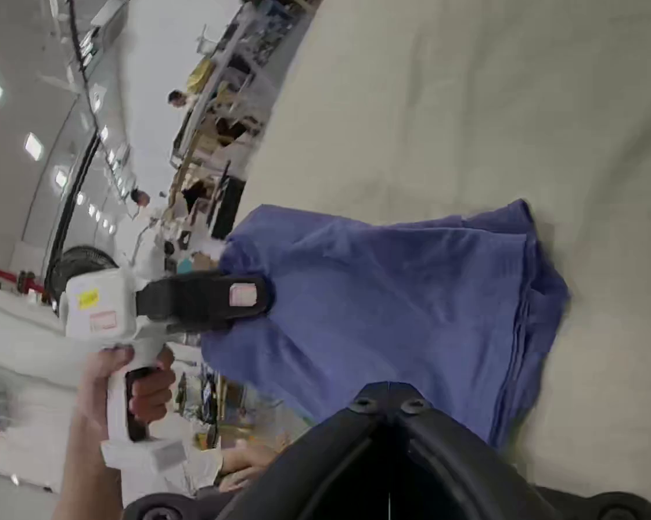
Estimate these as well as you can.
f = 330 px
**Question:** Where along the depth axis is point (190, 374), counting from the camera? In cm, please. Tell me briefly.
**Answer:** Along the camera's viewing axis, point (190, 374) is 170.3 cm out.

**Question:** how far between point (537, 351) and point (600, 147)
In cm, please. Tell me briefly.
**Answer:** distance from point (537, 351) to point (600, 147) is roughly 13.9 cm

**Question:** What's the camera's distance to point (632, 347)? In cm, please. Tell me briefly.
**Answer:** In this image, the depth of point (632, 347) is roughly 11.7 cm.

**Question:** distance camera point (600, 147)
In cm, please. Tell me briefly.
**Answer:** From the lens, point (600, 147) is about 15.0 cm away.

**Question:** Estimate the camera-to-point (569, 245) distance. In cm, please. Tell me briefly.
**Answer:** Looking through the camera, point (569, 245) is about 16.2 cm away.

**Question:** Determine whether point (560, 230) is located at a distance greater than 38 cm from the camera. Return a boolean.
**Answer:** false

